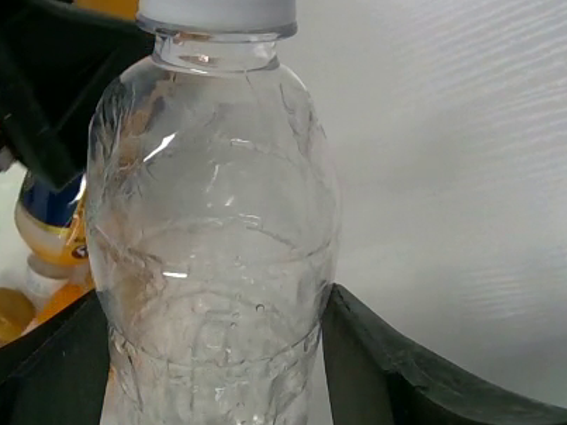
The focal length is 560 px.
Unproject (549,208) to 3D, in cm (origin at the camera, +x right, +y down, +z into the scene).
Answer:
(12.8, -0.2, 27.9)

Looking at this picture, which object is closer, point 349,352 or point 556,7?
point 349,352

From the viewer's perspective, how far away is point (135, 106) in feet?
0.381

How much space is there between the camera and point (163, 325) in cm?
12.7

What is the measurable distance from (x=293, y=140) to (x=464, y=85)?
0.603ft

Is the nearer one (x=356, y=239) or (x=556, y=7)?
(x=556, y=7)

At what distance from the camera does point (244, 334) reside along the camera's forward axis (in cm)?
12.9

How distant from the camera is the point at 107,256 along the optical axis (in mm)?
125

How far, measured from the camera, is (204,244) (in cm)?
11.9

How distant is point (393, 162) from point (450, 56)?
58 millimetres

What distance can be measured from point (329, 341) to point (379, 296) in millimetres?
191

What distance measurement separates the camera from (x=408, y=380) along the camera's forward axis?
85 millimetres

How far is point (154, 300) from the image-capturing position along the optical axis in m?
0.125

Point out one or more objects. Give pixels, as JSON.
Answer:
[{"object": "clear bottle", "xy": [215, 294]}]

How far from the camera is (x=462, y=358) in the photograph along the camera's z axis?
0.309 meters

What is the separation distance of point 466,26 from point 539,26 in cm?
3.1

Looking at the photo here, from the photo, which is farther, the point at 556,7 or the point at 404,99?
the point at 404,99

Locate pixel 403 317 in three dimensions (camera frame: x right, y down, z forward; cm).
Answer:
(6.6, 5.9, 31.5)
